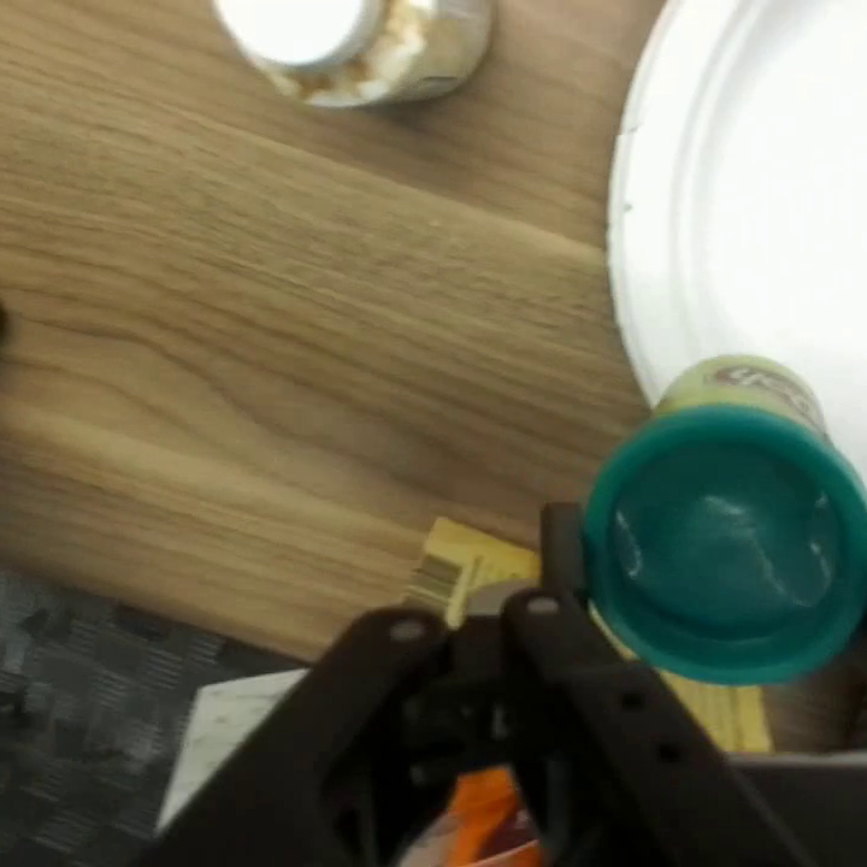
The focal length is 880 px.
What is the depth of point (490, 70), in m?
0.239
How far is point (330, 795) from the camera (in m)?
0.089
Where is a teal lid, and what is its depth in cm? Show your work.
Position in the image: (729, 531)
Edge pixels: (730, 405), (730, 683)
Apparent size = 683 - 405 = 278 px
Physical size ~ 4.7 cm
Depth = focal length * physical size / apparent size = 880 * 4.7 / 278 = 14.9 cm
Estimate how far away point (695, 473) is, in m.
0.149
